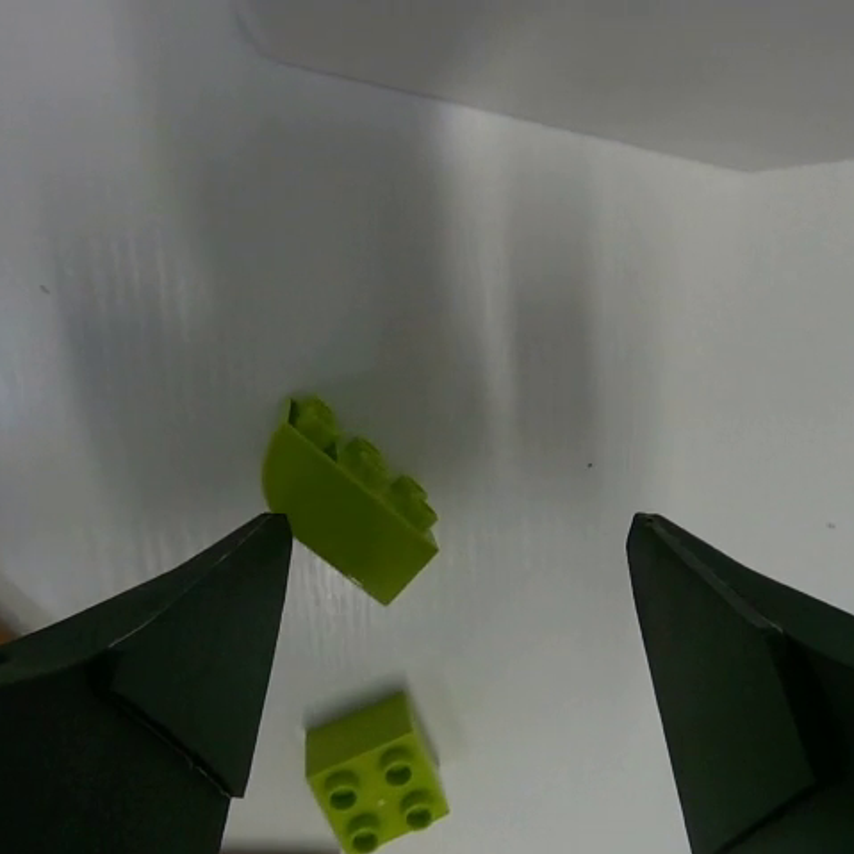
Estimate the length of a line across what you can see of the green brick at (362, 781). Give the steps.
Physical size ~ 3.2 cm
Edge pixels: (318, 800), (429, 753)
Size in pixels = sqrt((429 - 318)**2 + (800 - 753)**2) = 121 px
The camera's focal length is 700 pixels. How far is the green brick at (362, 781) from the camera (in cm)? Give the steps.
Distance from the camera = focal length * physical size / size in pixels = 700 * 3.2 / 121 = 18.5 cm
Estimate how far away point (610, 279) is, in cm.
18.9
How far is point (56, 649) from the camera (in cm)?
8.1
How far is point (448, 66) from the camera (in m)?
0.17
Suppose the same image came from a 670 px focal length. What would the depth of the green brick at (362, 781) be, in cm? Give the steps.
Distance from the camera = focal length * physical size / size in pixels = 670 * 3.2 / 121 = 17.7 cm
